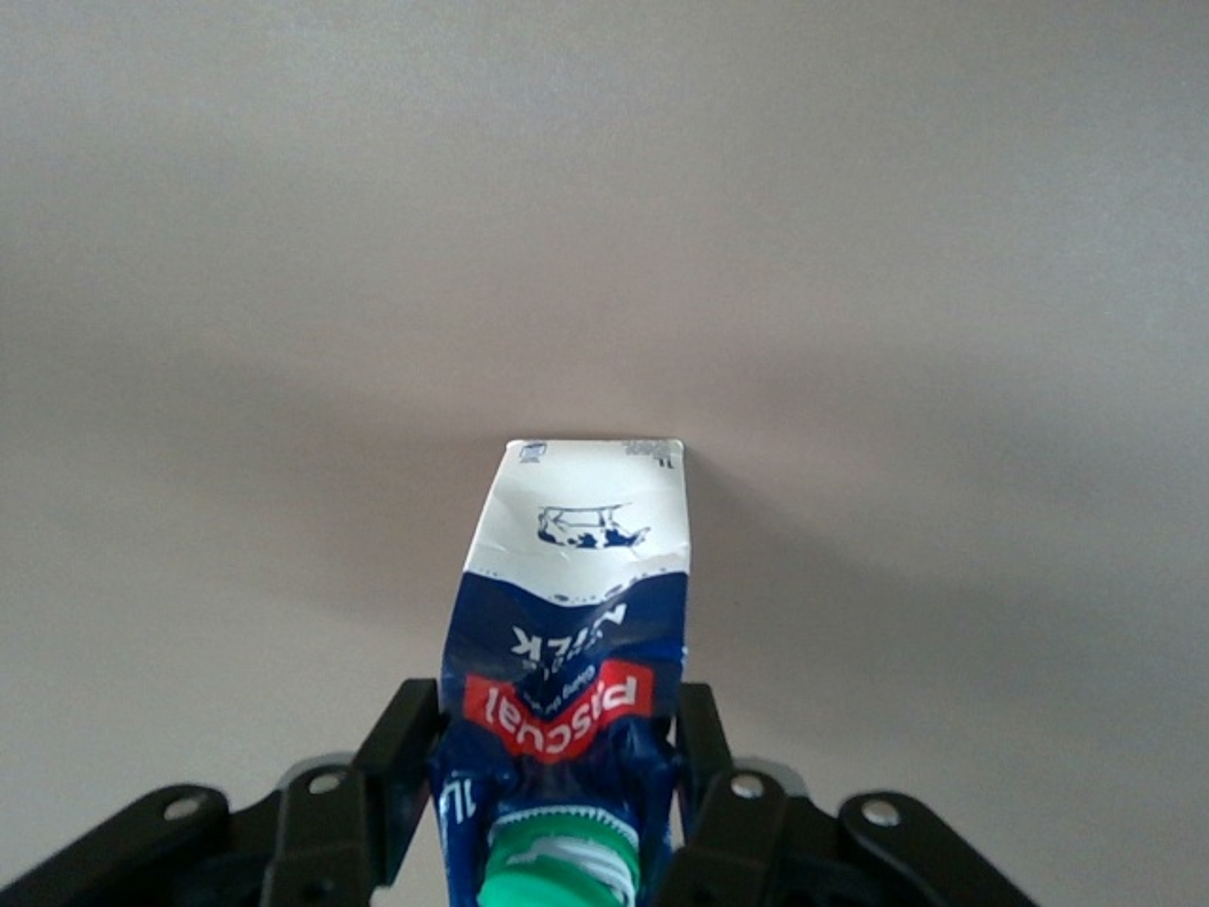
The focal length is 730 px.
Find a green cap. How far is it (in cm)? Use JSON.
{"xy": [535, 868], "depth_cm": 13.5}
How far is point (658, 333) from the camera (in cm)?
29.7
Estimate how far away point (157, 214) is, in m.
0.30
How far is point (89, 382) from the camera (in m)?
0.33
